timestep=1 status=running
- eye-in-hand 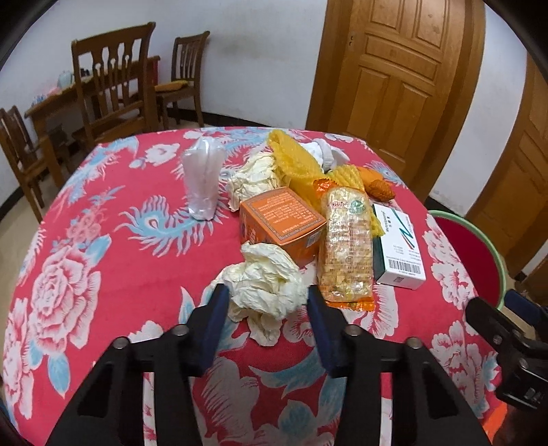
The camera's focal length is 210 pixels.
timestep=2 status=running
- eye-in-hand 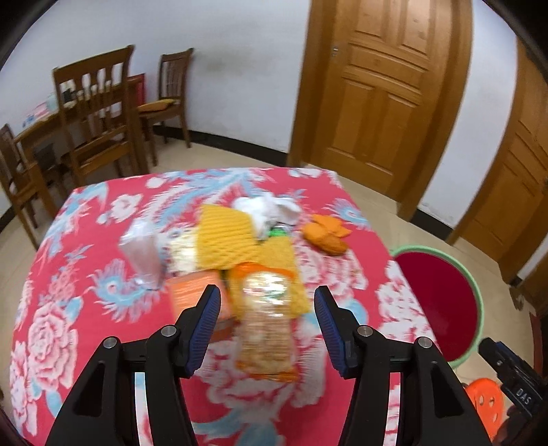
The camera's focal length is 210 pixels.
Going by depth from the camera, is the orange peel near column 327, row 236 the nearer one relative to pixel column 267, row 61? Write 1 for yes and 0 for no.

1

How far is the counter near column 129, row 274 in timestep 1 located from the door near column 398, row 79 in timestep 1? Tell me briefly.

Looks like 1632 mm.

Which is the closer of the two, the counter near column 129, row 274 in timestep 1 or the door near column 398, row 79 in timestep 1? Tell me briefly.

The counter is closer.

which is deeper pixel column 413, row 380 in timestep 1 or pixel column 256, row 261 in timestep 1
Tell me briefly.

Pixel column 256, row 261 in timestep 1 lies farther out.

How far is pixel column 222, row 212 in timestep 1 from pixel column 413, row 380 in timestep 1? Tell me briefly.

It comes to 198 mm.

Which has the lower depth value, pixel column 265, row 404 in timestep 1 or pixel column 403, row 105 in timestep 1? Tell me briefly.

Pixel column 265, row 404 in timestep 1.

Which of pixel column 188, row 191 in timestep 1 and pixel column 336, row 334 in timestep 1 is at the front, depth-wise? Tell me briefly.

Looks like pixel column 336, row 334 in timestep 1.

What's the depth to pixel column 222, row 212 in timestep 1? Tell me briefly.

Looks like 205 mm.

